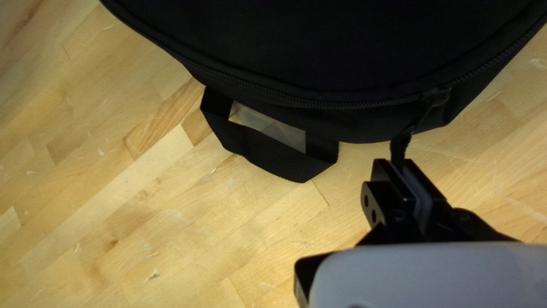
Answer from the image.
Operator: Checking: how far is the spot at pixel [46, 88] from my camera right now?
(A) 16.6 centimeters (B) 135.0 centimeters (C) 33.3 centimeters (D) 67.1 centimeters
Robot: C
Operator: Work out how far the spot at pixel [149, 264] is from the camera's viewpoint.
(A) 12.2 centimeters (B) 42.3 centimeters (C) 18.4 centimeters (D) 27.9 centimeters
Robot: D
Operator: What is the depth value of the spot at pixel [122, 270]?
(A) 28.7 centimeters (B) 14.8 centimeters
Robot: A
